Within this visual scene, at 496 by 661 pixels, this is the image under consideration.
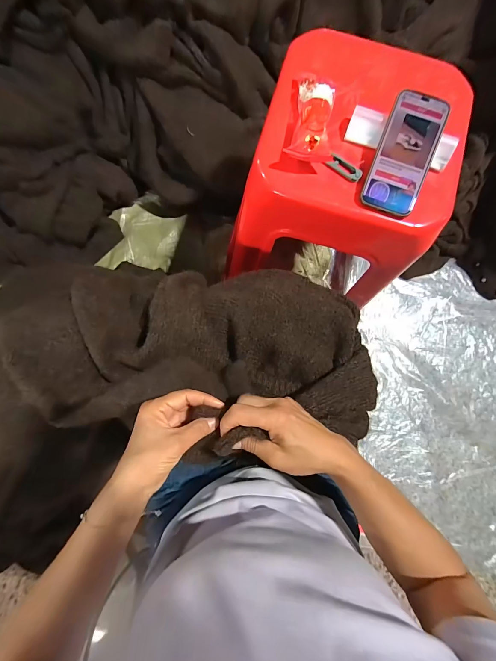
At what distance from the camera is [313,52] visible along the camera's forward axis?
0.432 metres

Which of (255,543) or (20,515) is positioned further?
(20,515)

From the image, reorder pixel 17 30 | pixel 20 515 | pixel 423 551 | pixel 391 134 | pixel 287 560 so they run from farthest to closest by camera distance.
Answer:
pixel 17 30 > pixel 20 515 > pixel 391 134 > pixel 423 551 > pixel 287 560

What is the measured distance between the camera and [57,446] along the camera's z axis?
48.6 cm

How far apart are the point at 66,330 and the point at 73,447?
0.692 feet

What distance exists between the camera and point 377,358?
878 mm

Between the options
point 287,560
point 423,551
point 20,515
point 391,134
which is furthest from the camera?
point 20,515

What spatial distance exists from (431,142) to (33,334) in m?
0.645

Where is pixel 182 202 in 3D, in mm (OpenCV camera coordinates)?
(-197, -387, 861)

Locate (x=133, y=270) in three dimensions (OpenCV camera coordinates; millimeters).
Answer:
(-352, -186, 878)

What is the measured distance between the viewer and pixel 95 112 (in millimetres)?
736

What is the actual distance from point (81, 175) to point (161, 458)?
79.8cm

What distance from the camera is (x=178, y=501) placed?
44.6 centimetres

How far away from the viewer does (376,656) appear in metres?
0.191

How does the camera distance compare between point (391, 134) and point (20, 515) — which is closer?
point (391, 134)

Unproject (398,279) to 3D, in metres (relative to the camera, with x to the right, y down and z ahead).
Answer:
(0.491, -0.167, 0.928)

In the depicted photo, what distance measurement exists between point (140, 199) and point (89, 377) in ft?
2.277

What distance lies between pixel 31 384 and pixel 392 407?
89.4cm

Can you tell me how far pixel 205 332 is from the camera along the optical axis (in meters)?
0.433

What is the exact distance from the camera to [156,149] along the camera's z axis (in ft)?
2.606

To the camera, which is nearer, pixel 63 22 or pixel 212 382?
pixel 212 382

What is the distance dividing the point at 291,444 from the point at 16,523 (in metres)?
0.497

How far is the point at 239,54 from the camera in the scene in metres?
0.656
